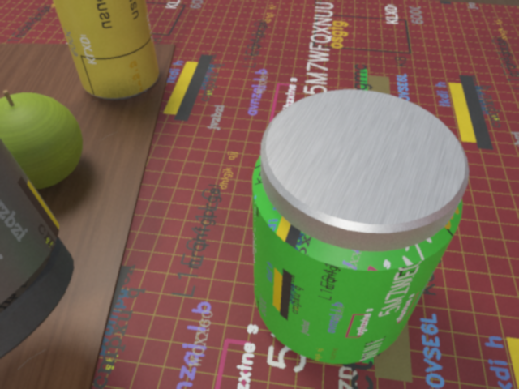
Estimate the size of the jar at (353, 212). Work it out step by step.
Real size ≈ 13.3 cm
Opposite edges: (325, 362), (376, 92)
Size in the image = sqrt((376 - 325)^2 + (362 - 92)^2) = 275 px
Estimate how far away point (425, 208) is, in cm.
15.6
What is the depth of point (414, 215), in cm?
15.4
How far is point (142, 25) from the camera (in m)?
0.348
